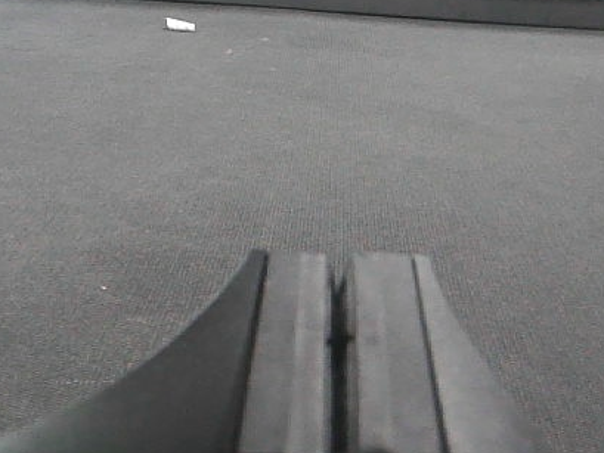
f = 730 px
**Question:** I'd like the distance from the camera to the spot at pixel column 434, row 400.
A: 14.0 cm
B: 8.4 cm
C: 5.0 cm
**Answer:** B: 8.4 cm

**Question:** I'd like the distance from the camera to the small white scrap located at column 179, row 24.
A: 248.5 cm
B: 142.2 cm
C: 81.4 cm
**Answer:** C: 81.4 cm

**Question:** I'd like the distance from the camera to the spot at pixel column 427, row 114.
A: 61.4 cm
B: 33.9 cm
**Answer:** A: 61.4 cm

